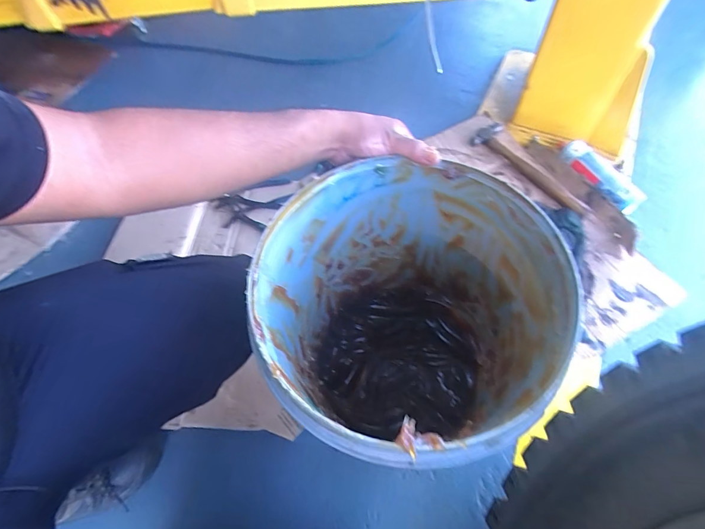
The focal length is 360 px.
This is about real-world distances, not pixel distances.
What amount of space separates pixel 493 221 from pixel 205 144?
0.325 m

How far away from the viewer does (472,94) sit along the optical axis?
3.900ft

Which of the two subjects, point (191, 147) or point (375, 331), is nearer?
point (191, 147)

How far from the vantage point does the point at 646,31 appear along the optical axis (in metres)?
0.717

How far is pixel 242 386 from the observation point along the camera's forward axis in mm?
650

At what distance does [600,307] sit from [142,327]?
0.796 metres

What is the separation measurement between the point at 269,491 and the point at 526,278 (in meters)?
0.517

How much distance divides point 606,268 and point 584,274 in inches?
2.16

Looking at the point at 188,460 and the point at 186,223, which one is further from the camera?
the point at 186,223

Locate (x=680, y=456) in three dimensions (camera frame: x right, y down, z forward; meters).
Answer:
(0.273, 0.160, 0.283)

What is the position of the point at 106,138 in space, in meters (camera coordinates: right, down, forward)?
(-0.208, -0.107, 0.313)

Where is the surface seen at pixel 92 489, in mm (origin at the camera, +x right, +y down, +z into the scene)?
(-375, 325, 535)

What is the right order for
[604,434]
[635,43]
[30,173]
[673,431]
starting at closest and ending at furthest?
[30,173]
[673,431]
[604,434]
[635,43]

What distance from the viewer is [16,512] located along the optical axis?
307mm

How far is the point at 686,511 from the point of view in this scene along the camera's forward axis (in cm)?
27.3

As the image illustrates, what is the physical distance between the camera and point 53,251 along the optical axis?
864 mm

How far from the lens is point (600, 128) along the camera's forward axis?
0.911 meters

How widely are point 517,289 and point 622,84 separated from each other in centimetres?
74.2

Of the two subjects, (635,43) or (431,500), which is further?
(635,43)

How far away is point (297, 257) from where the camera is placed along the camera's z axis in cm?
43.8

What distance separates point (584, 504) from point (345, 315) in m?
0.404

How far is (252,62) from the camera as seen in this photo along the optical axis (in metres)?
1.332

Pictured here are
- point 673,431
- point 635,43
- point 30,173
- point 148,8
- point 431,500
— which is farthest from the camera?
point 148,8
